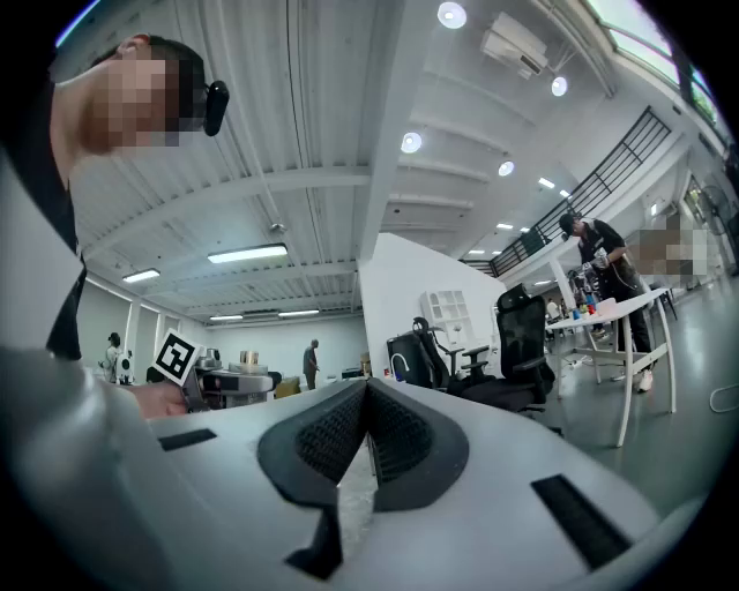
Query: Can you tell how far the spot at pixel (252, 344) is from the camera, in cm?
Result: 465.9 centimetres.
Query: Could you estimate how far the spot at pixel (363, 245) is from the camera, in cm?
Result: 245.3 centimetres.
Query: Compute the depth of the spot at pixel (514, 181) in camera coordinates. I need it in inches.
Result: 162.1 inches.
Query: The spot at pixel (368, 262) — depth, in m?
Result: 2.883 metres.
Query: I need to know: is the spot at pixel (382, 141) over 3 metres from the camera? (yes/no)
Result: No.
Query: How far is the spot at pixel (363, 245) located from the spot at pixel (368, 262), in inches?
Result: 18.6 inches.
